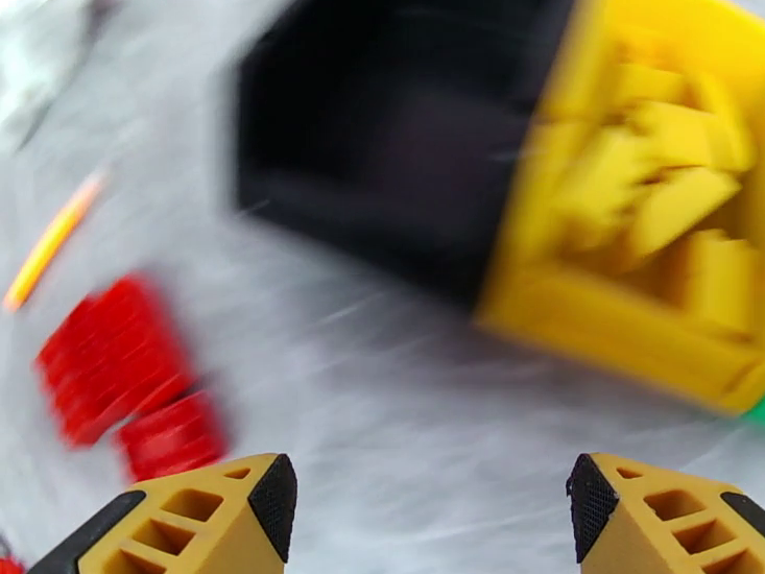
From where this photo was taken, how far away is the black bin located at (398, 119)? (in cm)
Approx. 21.8 centimetres.
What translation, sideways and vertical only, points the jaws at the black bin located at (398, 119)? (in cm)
1.7 centimetres left, 4.9 centimetres up.
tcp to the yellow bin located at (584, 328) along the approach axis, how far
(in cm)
Approx. 5.9 centimetres.
